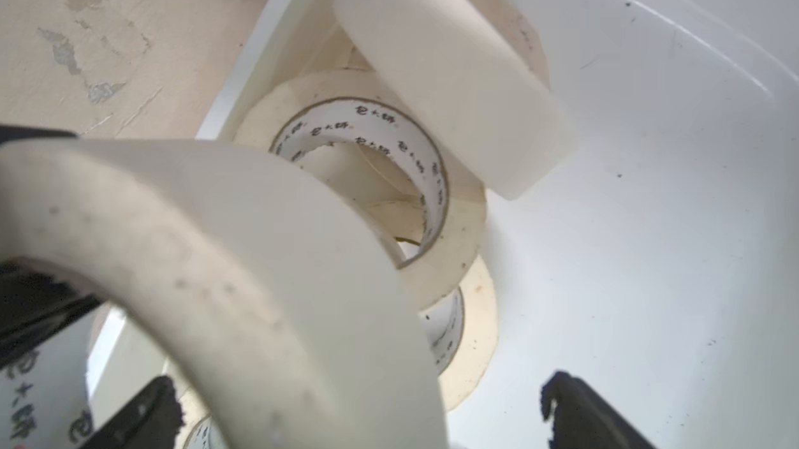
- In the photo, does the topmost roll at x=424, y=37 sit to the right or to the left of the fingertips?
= right
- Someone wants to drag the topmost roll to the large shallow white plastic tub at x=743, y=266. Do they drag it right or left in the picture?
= right
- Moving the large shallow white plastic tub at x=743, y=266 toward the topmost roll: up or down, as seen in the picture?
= up
